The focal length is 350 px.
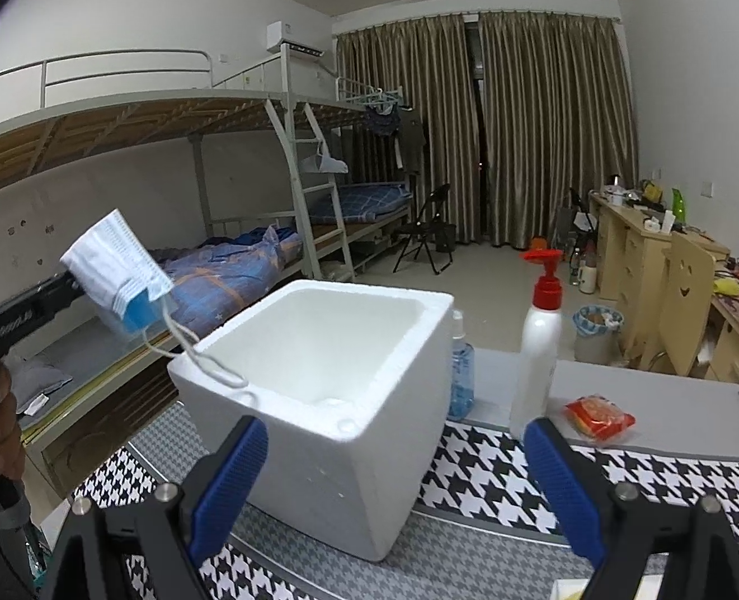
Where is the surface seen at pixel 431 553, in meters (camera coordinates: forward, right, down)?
(0.219, 0.047, 0.204)

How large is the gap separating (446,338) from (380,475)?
0.131 meters

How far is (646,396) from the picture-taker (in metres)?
0.327

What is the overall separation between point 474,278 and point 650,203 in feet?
5.451

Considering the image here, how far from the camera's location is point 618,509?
54 millimetres

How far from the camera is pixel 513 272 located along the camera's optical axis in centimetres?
286.0

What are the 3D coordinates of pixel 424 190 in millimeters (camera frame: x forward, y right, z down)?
(3732, 605, -1252)

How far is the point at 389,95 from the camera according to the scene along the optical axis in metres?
2.958

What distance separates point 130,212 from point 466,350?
238.7 centimetres

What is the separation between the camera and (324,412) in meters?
0.170

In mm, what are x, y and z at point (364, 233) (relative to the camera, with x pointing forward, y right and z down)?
(2871, -46, -563)

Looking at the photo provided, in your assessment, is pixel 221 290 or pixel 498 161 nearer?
pixel 221 290

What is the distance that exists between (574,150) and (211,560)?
3.864 meters

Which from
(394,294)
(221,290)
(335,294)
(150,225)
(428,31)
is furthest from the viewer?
(428,31)

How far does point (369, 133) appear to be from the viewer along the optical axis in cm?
371.5

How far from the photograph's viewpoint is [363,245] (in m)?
3.370

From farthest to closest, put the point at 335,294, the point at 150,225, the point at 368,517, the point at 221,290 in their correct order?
the point at 150,225 → the point at 221,290 → the point at 335,294 → the point at 368,517

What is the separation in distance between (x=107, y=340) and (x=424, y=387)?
5.503 ft

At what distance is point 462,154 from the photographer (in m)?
3.384

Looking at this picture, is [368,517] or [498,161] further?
[498,161]

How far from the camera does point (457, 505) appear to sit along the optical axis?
0.260 metres

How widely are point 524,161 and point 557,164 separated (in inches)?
14.05

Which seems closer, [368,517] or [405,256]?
[368,517]
